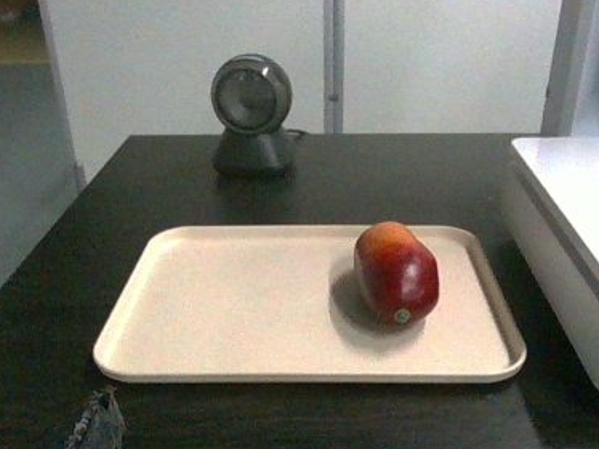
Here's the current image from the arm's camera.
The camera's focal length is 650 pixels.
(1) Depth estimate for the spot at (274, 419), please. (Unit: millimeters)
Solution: approx. 400 millimeters
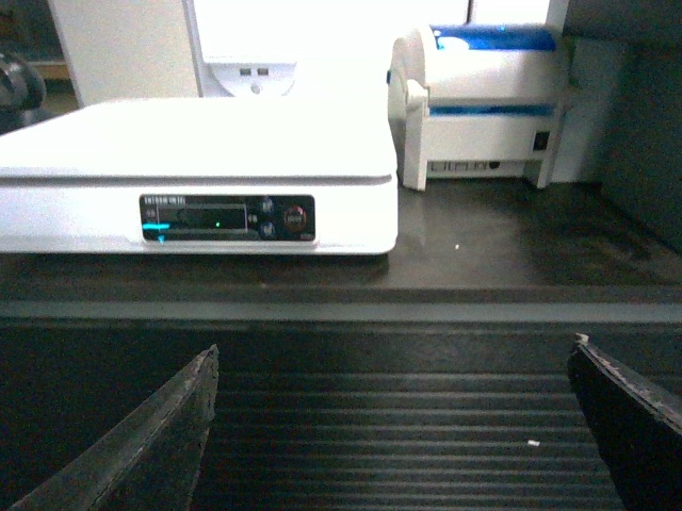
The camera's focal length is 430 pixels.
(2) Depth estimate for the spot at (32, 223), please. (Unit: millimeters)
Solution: approx. 328 millimeters
